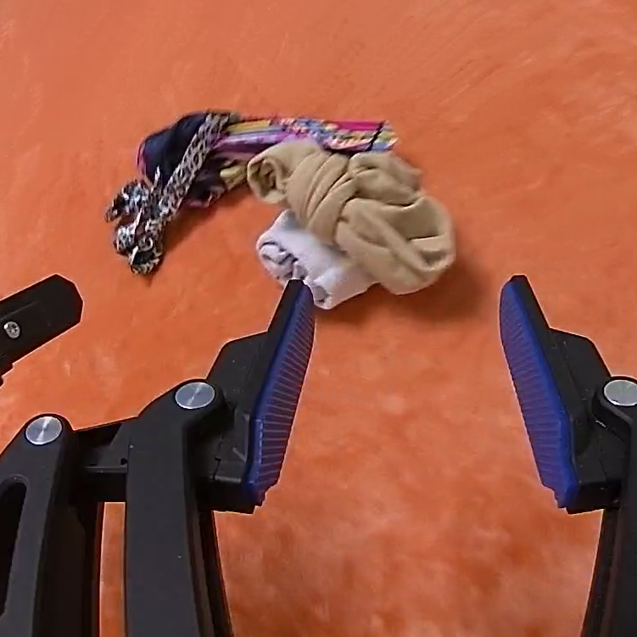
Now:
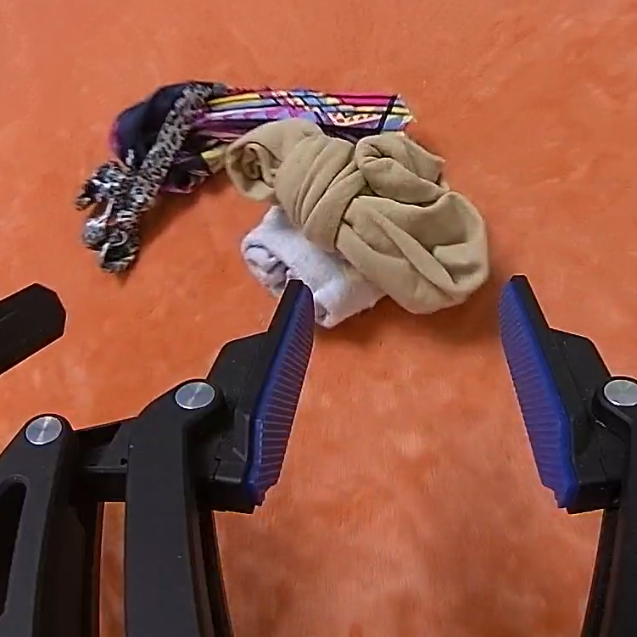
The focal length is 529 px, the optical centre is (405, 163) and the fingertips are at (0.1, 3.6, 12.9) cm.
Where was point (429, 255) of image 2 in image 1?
[407, 244]
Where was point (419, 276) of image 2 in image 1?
[399, 261]
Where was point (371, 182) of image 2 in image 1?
[362, 188]
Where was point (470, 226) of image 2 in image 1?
[440, 223]
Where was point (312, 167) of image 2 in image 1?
[315, 177]
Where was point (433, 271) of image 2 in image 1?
[410, 256]
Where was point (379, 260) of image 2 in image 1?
[368, 249]
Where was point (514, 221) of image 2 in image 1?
[481, 222]
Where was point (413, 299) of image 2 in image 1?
[394, 280]
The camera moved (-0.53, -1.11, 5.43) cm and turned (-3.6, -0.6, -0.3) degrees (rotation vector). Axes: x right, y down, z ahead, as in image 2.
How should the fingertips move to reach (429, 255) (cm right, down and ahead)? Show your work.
Match in image 1: (407, 244)
Lens distortion: small
Without the rotation = (407, 244) rotated by (3.6, 0.6, 0.3) degrees = (412, 210)
Disparity in y = 210 − 255 = -45 px
Pixels from centre = 210 − 163 = 47 px
Depth = (focal length × move down − pixels from centre × move ahead) ÷ disparity = (529 × (-1.11) − 47 × 5.43) ÷ (-45) = (-587.19 − 255.21) ÷ (-45) = -842.4 ÷ (-45) = 18.7 cm
Right of the camera = (x − centre x) × depth ÷ focal length = (429 − 405) × 18.7 ÷ 529 = 0.8 cm
Down from the camera = (y − centre y) × depth ÷ focal length = (255 − 163) × 18.7 ÷ 529 = 3.3 cm
From the fingertips = (right, down, depth) − fingertips = (0.8, 3.3, 18.7) − (0.1, 3.6, 12.9) = (0.7, -0.3, 5.8) cm
Would closing now pinch that exact spot? no
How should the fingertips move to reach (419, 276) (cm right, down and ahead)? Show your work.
Match in image 1: (399, 261)
Lens distortion: small
Without the rotation = (399, 261) rotated by (3.6, 0.6, 0.3) degrees = (404, 227)
Disparity in y = 227 − 276 = -49 px
Pixels from centre = 227 − 163 = 64 px
Depth = (focal length × move down − pixels from centre × move ahead) ÷ disparity = (529 × (-1.11) − 64 × 5.43) ÷ (-49) = (-587.19 − 347.52) ÷ (-49) = -934.71 ÷ (-49) = 19.1 cm
Right of the camera = (x − centre x) × depth ÷ focal length = (419 − 405) × 19.1 ÷ 529 = 0.5 cm
Down from the camera = (y − centre y) × depth ÷ focal length = (276 − 163) × 19.1 ÷ 529 = 4.1 cm
From the fingertips = (right, down, depth) − fingertips = (0.5, 4.1, 19.1) − (0.1, 3.6, 12.9) = (0.4, 0.5, 6.2) cm
Would closing now pinch that exact spot? no
